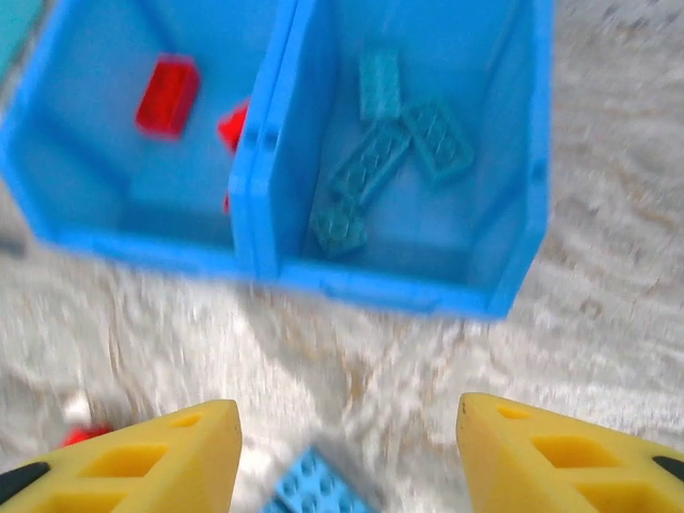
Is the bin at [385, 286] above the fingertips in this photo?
yes
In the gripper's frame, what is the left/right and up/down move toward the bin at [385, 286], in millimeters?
right 25 / down 53
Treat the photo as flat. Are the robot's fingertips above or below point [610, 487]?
above
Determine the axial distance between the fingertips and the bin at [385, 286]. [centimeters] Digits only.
15.3
